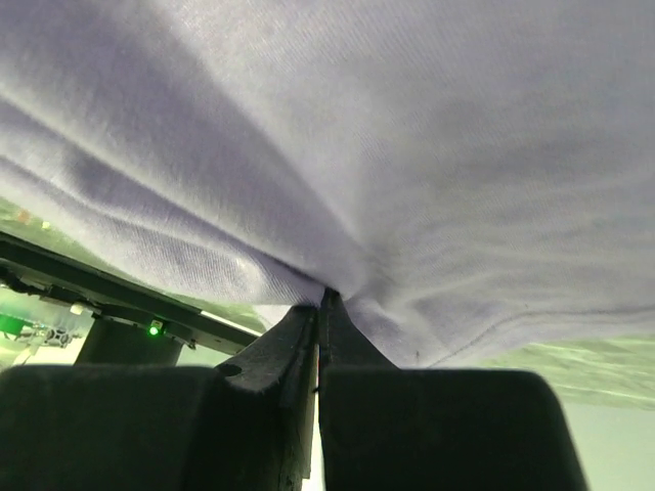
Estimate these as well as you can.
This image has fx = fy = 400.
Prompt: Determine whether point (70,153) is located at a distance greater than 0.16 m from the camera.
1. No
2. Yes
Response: 1

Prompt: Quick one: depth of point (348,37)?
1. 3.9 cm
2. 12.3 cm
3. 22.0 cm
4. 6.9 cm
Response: 4

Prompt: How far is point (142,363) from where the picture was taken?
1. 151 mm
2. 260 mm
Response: 2

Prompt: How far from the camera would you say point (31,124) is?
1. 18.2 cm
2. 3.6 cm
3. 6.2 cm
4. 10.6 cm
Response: 4

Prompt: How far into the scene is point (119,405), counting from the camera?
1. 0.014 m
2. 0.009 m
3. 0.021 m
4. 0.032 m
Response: 4

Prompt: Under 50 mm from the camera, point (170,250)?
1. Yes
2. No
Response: 2

